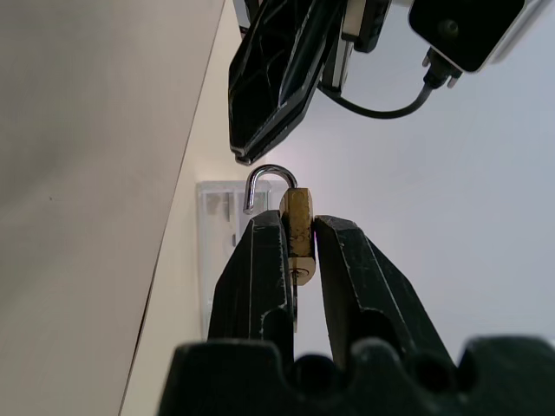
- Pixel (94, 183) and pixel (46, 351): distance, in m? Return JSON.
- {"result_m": 0.094}
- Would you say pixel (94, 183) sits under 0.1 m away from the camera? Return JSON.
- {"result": false}
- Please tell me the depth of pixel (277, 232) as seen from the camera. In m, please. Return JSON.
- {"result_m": 0.082}
